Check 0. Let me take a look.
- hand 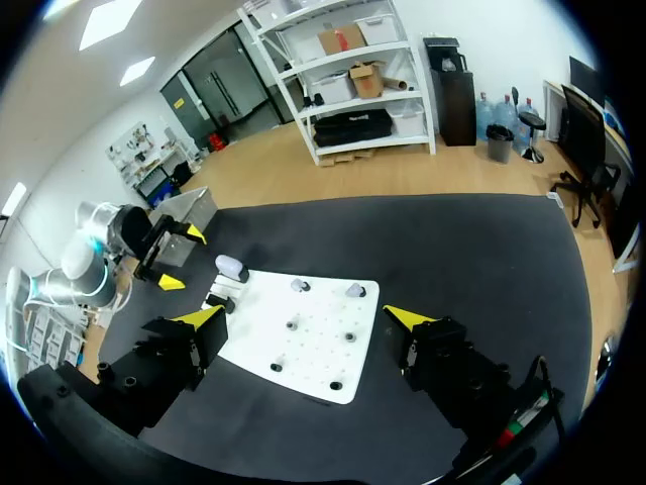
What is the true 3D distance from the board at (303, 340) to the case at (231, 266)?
168 mm
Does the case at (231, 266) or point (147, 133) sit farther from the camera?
point (147, 133)
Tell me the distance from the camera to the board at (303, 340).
251 mm
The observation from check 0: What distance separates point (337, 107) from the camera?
1545 mm
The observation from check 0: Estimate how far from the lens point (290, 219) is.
434 mm
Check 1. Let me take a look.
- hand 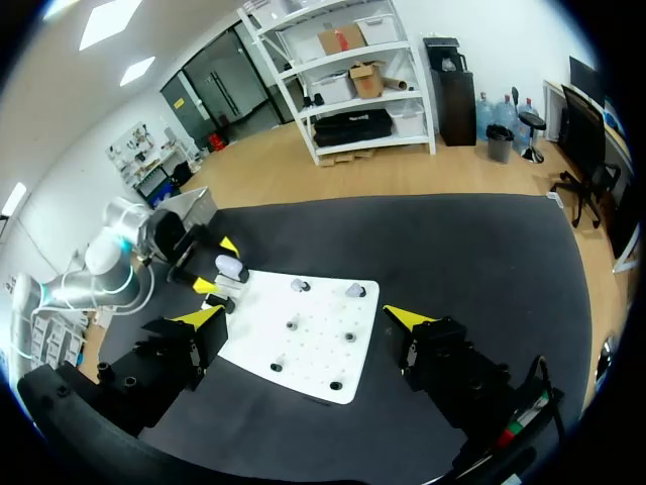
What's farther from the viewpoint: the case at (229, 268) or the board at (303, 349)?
the case
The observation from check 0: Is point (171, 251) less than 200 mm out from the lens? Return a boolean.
false
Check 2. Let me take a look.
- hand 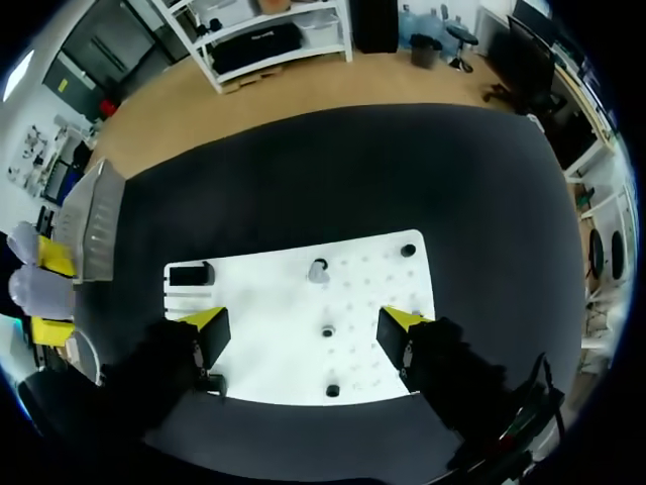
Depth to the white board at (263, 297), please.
196 mm
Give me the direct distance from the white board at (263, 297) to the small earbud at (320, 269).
66 mm
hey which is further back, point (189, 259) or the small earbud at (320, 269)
point (189, 259)
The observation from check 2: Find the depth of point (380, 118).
234 mm
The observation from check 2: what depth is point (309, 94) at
1251 mm
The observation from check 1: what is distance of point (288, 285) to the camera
319 mm
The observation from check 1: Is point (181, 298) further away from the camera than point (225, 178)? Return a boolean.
false
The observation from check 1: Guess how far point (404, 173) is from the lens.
1542 mm
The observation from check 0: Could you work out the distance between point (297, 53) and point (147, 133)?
3975 mm
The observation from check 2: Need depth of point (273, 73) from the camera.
1360 mm
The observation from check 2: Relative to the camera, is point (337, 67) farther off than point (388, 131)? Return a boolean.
true
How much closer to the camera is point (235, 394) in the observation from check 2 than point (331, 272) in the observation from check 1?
140 mm
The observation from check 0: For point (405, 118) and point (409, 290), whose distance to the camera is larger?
point (405, 118)
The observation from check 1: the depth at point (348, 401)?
180 mm
